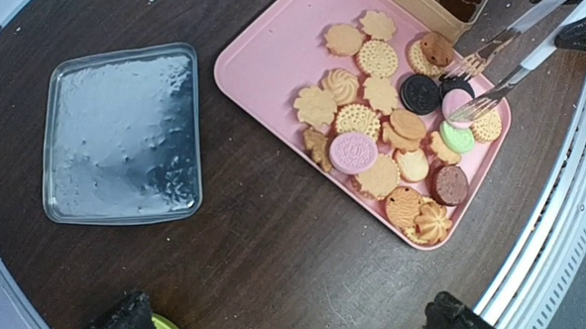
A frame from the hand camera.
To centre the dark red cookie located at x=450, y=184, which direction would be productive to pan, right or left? Right.
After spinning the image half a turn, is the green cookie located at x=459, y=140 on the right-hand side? No.
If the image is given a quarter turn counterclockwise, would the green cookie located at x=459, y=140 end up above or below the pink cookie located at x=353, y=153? Above.
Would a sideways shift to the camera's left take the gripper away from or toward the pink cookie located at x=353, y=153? Away from.
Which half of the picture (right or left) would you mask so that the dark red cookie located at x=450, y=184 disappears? Right.
